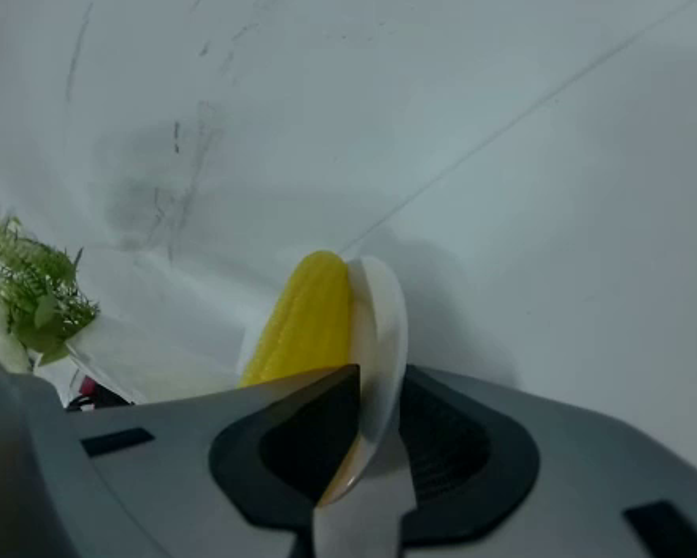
* **the surface at column 335, row 111 compared to the surface at column 305, row 229, nearer:** the surface at column 335, row 111
* **depth at the surface at column 264, row 260:** 24.5 cm
* **est. distance the surface at column 264, row 260 to the surface at column 389, row 114:** 18.2 cm
* **Distance (the surface at column 342, row 32, the surface at column 335, row 111):** 5.0 cm
* **lens-to-surface at column 440, row 241 distance:** 14.3 cm
* **more distant of the surface at column 342, row 32 / the surface at column 389, row 114:** the surface at column 389, row 114
* **the surface at column 503, row 177 depth (from camera):** 11.8 cm
